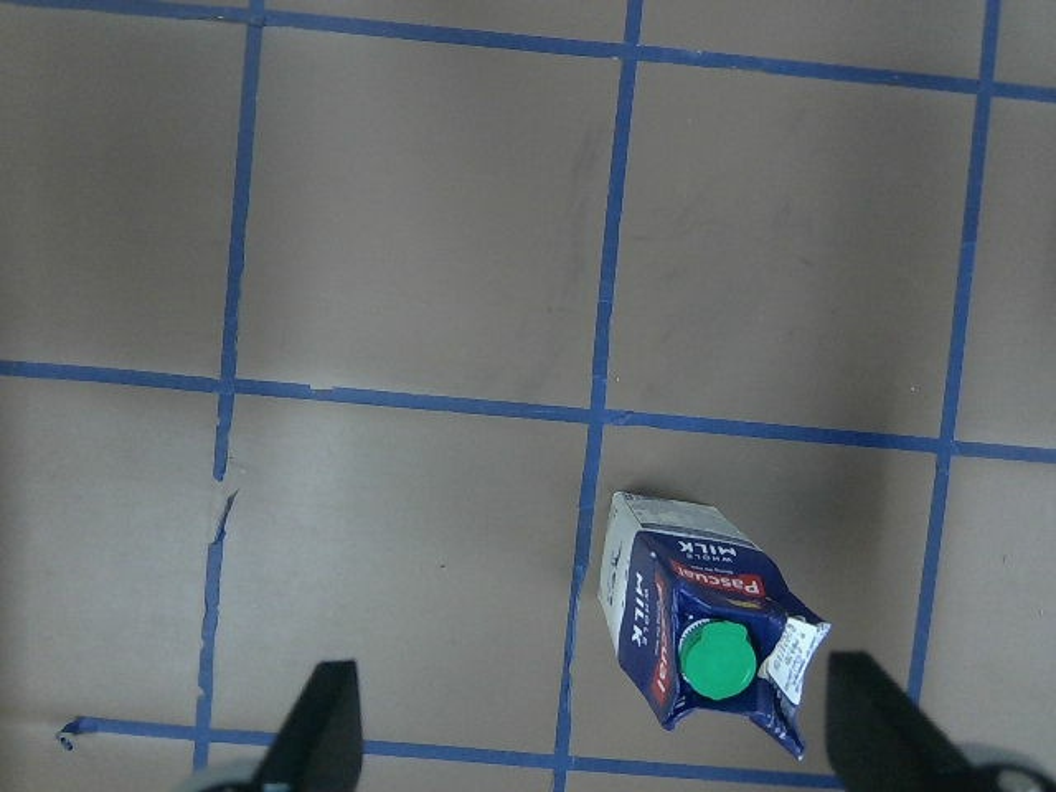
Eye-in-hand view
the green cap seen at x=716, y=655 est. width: 3.1 centimetres
